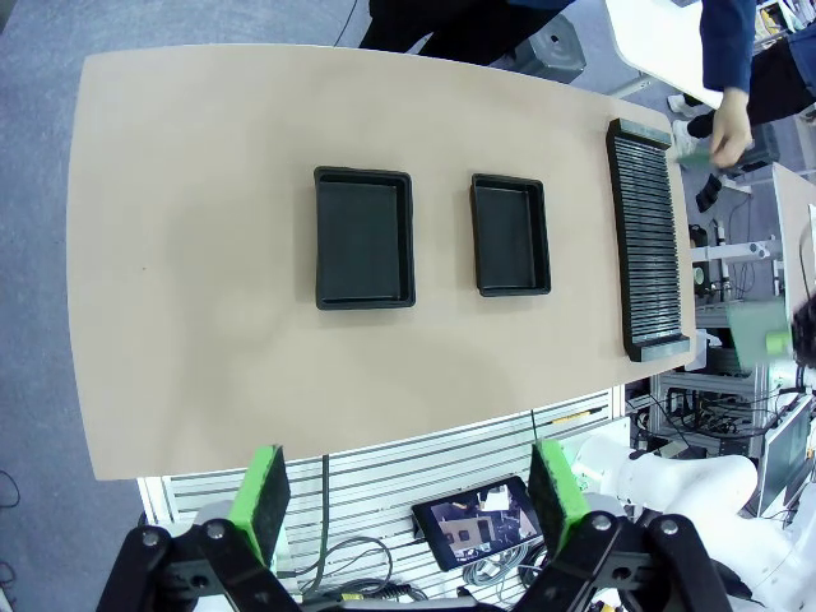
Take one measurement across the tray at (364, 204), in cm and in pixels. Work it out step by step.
True span ≈ 12.9 cm
Opposite edges: (318, 238), (411, 237)
Apparent span = √((411 - 318)² + (238 - 237)²) = 93 px
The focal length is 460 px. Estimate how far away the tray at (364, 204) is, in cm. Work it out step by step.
Distance from the camera = focal length × true span / apparent span = 460 × 12.9 / 93 = 63.8 cm
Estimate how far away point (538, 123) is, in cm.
75.6
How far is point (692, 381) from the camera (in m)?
1.773
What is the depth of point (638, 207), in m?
0.828
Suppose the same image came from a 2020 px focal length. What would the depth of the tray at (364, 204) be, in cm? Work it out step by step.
Distance from the camera = focal length × true span / apparent span = 2020 × 12.9 / 93 = 280.2 cm
